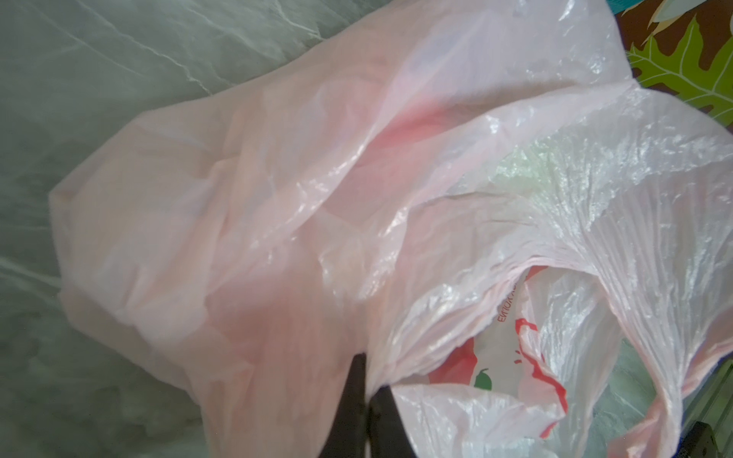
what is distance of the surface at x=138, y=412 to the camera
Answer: 0.110 m
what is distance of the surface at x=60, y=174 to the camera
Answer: 0.112 m
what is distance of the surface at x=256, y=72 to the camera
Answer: 0.160 m
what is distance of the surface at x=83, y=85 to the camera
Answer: 0.122 m
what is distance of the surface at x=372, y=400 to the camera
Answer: 0.072 m
